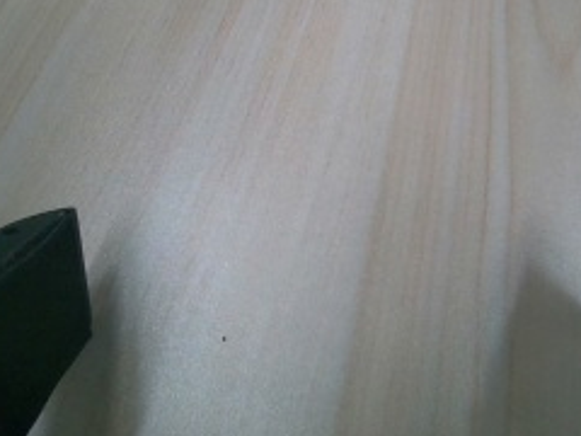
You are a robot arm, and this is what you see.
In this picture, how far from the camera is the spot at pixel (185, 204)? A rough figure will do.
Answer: 11 cm
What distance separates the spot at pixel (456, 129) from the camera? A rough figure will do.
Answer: 12 cm
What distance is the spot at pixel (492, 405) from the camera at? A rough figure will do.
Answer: 9 cm
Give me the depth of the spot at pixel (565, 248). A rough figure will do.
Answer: 10 cm
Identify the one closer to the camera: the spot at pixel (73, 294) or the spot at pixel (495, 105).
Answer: the spot at pixel (73, 294)
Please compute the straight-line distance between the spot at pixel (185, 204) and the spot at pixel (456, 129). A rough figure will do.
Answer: 6 cm
